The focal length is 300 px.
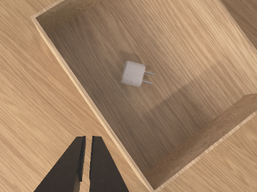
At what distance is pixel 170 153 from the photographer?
1.354ft

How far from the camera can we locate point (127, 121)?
412 mm

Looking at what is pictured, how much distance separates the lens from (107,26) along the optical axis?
416 mm

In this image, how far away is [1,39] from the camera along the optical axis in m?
0.397

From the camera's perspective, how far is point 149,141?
414 millimetres
